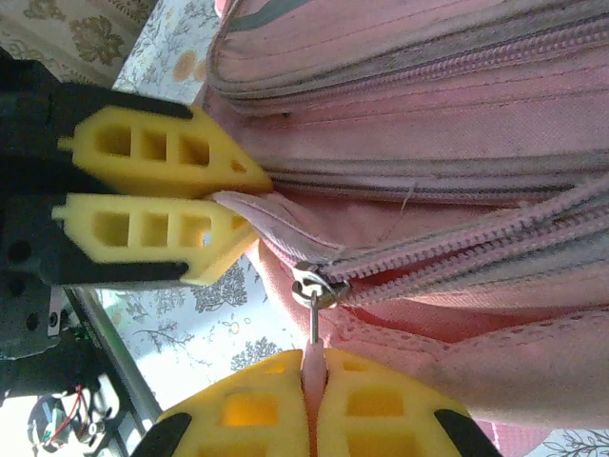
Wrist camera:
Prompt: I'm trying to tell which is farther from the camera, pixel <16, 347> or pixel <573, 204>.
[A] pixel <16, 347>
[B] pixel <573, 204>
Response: [A]

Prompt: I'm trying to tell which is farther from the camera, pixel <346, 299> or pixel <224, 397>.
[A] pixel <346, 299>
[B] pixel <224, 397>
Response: [A]

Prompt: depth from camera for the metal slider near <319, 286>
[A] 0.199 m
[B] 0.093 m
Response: [B]

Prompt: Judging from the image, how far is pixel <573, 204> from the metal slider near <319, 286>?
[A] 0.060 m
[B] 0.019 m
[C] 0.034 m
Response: [A]

